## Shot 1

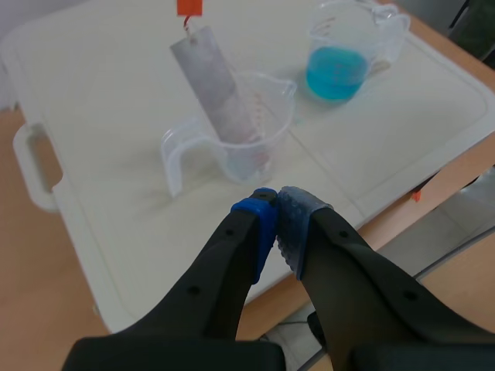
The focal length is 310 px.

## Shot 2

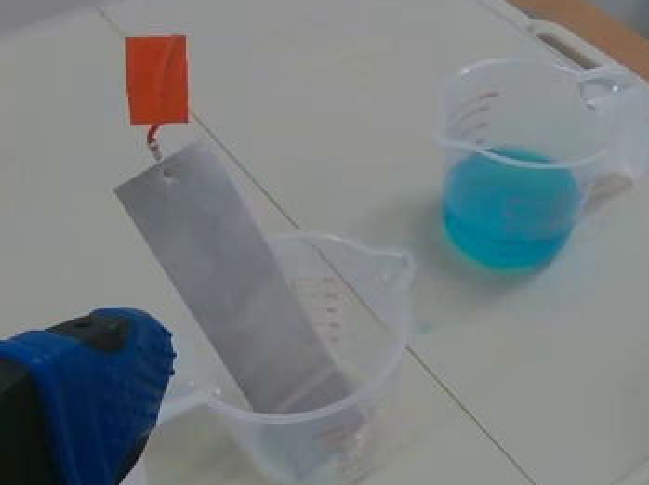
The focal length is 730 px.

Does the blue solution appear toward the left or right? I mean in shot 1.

right

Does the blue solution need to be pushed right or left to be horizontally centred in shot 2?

left

